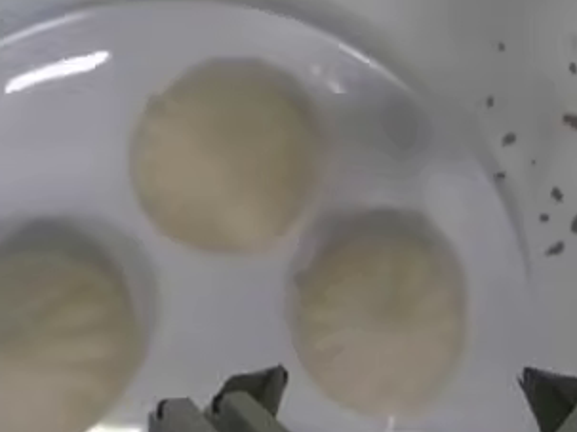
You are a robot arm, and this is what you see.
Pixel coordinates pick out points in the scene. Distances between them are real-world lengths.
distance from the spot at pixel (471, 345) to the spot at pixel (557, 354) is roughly 51 mm
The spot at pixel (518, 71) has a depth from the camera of 325 mm.
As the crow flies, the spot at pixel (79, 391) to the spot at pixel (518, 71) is 261 mm.
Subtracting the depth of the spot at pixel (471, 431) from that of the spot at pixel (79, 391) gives -50 mm.
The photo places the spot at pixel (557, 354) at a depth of 314 mm.
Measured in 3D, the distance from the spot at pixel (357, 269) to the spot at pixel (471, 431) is 101 mm.
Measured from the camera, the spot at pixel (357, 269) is 301 mm away.
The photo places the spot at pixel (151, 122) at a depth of 289 mm.
